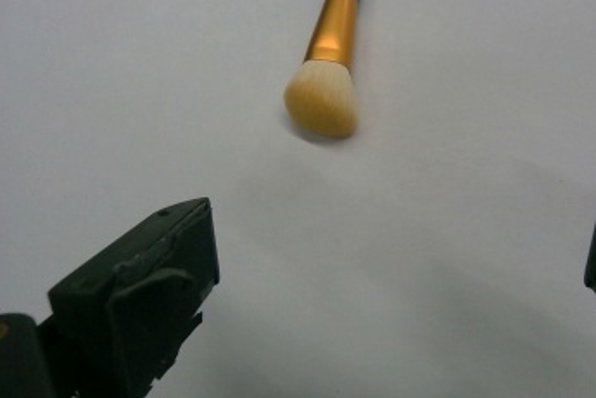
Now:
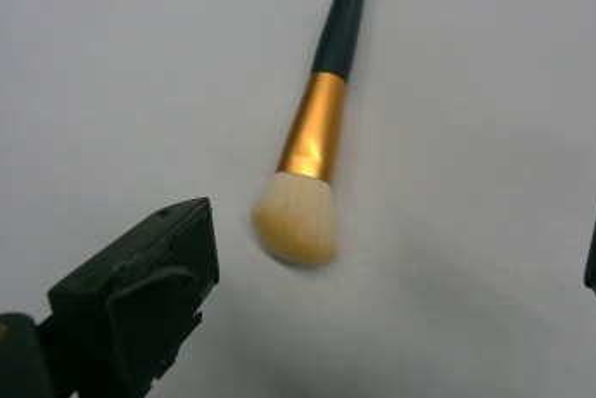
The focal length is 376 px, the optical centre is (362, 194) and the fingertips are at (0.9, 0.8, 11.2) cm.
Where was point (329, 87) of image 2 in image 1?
out of view
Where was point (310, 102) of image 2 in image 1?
[329, 10]
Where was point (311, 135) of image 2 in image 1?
[332, 32]
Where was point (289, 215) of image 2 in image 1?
[315, 83]
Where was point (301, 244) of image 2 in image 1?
[326, 105]
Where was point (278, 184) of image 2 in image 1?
[306, 66]
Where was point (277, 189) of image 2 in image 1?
[304, 68]
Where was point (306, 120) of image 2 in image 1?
[327, 22]
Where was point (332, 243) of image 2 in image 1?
[353, 109]
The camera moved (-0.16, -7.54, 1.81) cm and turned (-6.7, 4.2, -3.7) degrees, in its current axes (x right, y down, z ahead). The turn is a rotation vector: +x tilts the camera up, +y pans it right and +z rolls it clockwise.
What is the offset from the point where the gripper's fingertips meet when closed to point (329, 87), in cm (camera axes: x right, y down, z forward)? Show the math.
In image 1: out of view, so can't triangulate
Depth ≈ 15.5 cm
Right of the camera = (x − centre x) × depth / focal length = (329 − 362) × 15.5 / 376 = -1.4 cm
Down from the camera = (y − centre y) × depth / focal length = (87 − 194) × 15.5 / 376 = -4.4 cm
From the fingertips = (right, down, depth) − fingertips = (-1.4, -4.4, 15.5) − (0.9, 0.8, 11.2) = (-2.3, -5.2, 4.3) cm
Is that point where the fingertips would close? no
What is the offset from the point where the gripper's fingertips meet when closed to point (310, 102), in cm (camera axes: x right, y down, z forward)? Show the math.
In image 1: (329, 10)
Lens distortion: small
With the camera's turn undone = (329, 10) rotated by (6.7, -4.2, 3.7) degrees = (312, -53)
Parallax in y = -53 − 102 = -155 px
Pixels from centre = -53 − 194 = -247 px
Depth = (focal length × move down − pixels from centre × move ahead) / parallax = (376 × (-7.54) − (-247) × 1.81) / (-155) = (-2835.04 − (-447.07)) / (-155) = -2387.97 / (-155) = 15.4 cm
Right of the camera = (x − centre x) × depth / focal length = (310 − 362) × 15.4 / 376 = -2.1 cm
Down from the camera = (y − centre y) × depth / focal length = (102 − 194) × 15.4 / 376 = -3.8 cm
From the fingertips = (right, down, depth) − fingertips = (-2.1, -3.8, 15.4) − (0.9, 0.8, 11.2) = (-3.0, -4.6, 4.2) cm
Is that point where the fingertips would close? no
